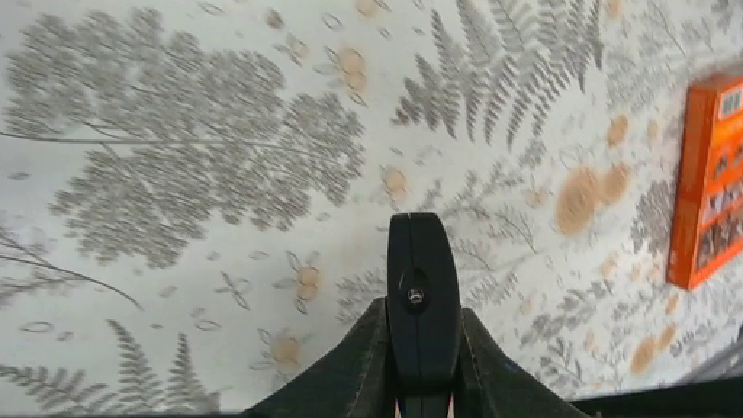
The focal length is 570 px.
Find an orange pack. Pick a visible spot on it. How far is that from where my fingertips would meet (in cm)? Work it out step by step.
Where the fingertips would meet: at (426, 318), depth ≈ 14.9 cm
Orange pack: at (727, 116), depth ≈ 42.1 cm
Ahead = object depth − fingertip depth = 42.1 − 14.9 = 27.2 cm
Right of the fingertips ≈ 22.2 cm
Down from the fingertips ≈ -11.6 cm
Distance = √(ahead² + right² + down²) = √(27.2² + 22.2² + (-11.6)²) = 37.0 cm
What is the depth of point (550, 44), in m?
0.31
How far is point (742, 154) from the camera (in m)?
0.46
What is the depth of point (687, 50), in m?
0.40
